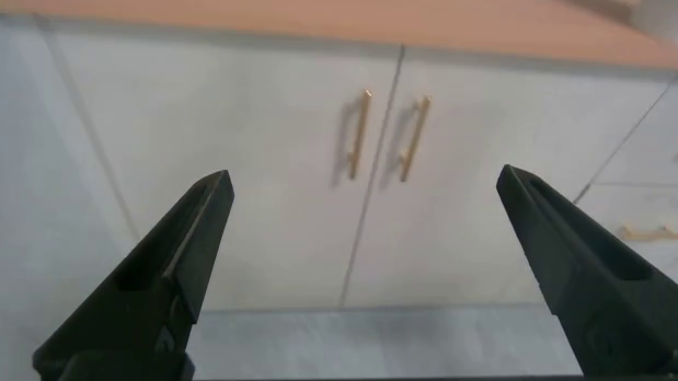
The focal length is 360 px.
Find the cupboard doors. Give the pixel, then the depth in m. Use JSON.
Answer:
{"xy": [376, 237], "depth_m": 0.696}

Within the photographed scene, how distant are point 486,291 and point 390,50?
705 millimetres

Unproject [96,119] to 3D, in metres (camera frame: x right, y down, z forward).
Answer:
(-0.321, -0.093, 0.470)

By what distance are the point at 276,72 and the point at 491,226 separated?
0.51 meters

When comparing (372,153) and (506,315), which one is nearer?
(372,153)

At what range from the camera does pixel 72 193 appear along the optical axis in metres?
0.51

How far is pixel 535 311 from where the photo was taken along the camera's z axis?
3.515ft

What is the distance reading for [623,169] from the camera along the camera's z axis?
638 millimetres

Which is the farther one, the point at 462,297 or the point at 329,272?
the point at 462,297

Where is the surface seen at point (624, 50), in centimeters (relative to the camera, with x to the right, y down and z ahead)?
(38.2, -18.7, 47.8)

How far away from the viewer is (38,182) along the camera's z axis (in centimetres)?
44.5

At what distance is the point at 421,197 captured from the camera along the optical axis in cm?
63.1

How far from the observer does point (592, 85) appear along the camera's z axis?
505mm

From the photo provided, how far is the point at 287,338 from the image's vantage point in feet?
2.98

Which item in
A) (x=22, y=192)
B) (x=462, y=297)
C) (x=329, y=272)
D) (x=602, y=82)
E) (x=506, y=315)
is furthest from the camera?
(x=506, y=315)

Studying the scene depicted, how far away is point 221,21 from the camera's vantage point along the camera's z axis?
393 millimetres

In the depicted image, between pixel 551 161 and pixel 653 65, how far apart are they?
0.18 meters

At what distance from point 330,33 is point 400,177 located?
244 mm
